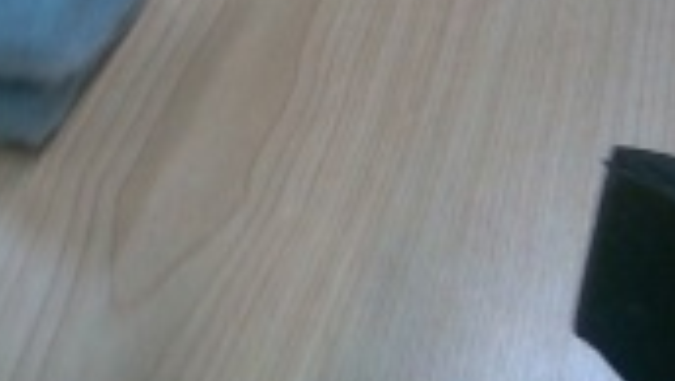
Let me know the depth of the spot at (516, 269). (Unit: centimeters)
The camera is 16.5 centimeters from the spot at (516, 269).
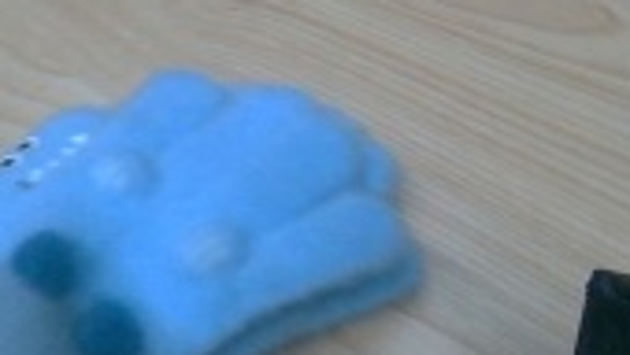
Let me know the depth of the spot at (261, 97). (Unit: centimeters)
The camera is 19.4 centimeters from the spot at (261, 97).
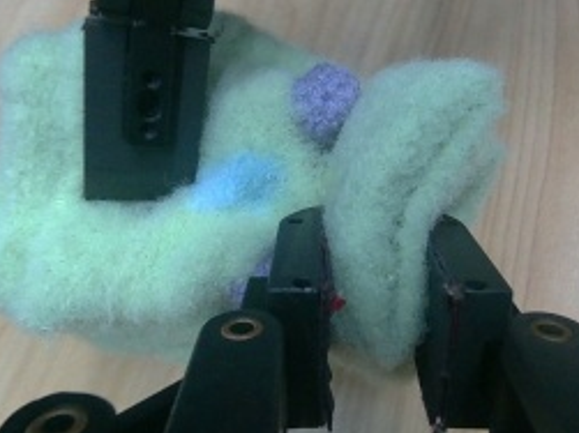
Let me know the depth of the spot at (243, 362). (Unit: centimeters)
The camera is 6.3 centimeters from the spot at (243, 362).
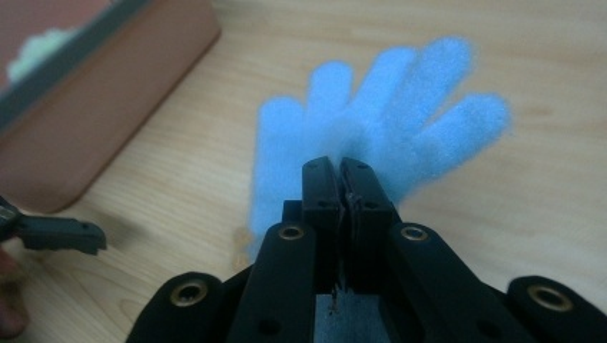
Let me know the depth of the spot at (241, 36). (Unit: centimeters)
The camera is 32.5 centimeters from the spot at (241, 36).
